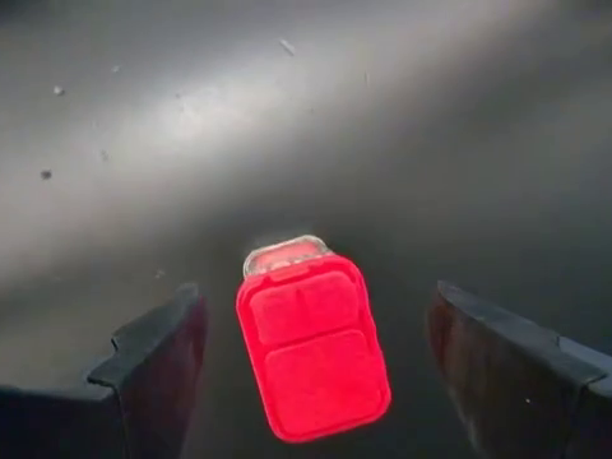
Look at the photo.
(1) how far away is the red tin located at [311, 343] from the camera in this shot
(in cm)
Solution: Depth: 14.6cm.
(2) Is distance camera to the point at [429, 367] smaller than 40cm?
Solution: Yes.
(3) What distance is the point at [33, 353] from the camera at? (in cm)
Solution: Approximately 21.6cm.
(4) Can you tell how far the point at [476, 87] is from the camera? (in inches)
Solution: It's about 9.1in away.
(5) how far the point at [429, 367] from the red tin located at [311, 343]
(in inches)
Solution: approx 5.0in
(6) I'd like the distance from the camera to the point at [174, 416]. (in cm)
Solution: Roughly 7.8cm.
